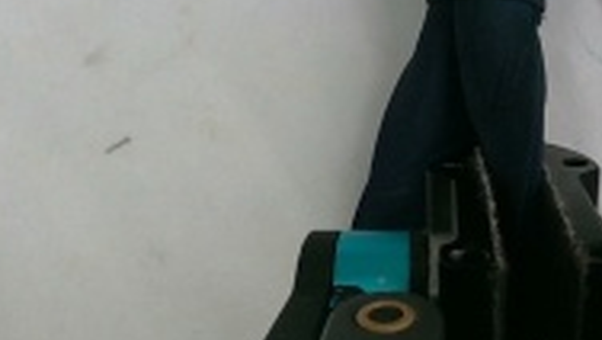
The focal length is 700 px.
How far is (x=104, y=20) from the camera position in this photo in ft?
0.405

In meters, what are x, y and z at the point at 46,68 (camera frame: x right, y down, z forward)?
(-0.041, -0.017, 0.125)

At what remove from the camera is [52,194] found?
125 millimetres

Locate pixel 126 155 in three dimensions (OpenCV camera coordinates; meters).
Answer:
(-0.028, -0.002, 0.123)

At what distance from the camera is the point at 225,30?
4.75 inches

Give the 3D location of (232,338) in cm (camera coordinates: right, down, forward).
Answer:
(-1.1, 2.8, 12.1)

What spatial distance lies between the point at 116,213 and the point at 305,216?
1.23 inches

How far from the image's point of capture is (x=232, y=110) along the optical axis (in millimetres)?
121

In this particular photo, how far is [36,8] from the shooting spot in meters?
0.125

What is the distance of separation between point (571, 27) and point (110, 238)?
8.5cm

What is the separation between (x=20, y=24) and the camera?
0.411ft

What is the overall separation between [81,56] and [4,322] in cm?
4.6

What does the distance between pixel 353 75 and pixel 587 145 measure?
0.042 meters

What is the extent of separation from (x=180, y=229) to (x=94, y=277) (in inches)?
0.64

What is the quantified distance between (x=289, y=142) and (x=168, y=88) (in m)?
0.022

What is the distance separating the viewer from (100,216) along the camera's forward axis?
124mm

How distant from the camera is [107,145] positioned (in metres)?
0.124

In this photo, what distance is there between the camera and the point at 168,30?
0.122 m
